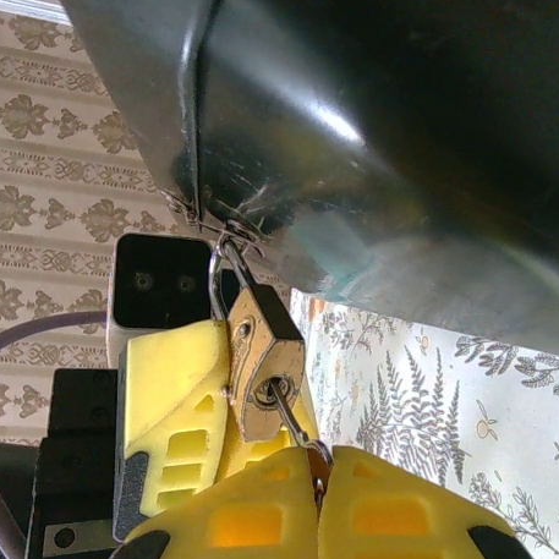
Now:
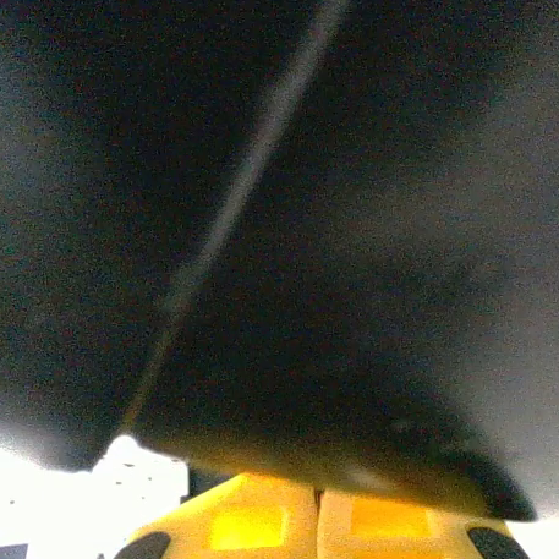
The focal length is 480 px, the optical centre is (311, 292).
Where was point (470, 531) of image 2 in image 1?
on the gripper
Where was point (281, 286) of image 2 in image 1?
moved
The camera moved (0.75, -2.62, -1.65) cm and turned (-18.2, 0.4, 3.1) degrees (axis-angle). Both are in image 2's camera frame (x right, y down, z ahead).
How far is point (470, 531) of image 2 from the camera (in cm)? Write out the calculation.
In image 1: it moves with the camera, so can't triangulate
Depth by eye: about 6.2 cm
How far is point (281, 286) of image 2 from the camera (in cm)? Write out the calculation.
In image 1: it moved, so can't triangulate
Depth by eye: about 4.7 cm
